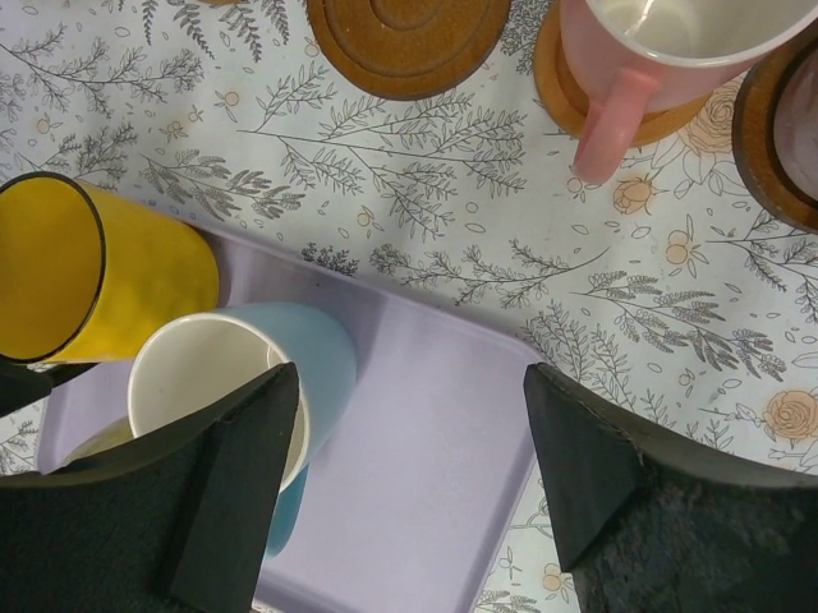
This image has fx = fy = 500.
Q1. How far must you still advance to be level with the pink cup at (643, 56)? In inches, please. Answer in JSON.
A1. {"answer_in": 3.1}

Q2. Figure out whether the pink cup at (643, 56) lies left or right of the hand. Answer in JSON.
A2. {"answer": "right"}

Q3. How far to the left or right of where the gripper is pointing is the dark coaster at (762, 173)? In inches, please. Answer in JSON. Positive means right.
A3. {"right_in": 6.6}

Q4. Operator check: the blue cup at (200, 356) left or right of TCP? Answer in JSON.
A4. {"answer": "left"}

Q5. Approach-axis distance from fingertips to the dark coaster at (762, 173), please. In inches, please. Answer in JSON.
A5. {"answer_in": 4.8}

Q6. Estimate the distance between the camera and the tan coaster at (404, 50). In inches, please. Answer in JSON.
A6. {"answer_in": 10.4}

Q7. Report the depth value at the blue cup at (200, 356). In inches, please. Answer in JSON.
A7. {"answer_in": 9.3}

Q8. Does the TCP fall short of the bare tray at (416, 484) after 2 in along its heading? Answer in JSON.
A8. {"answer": false}

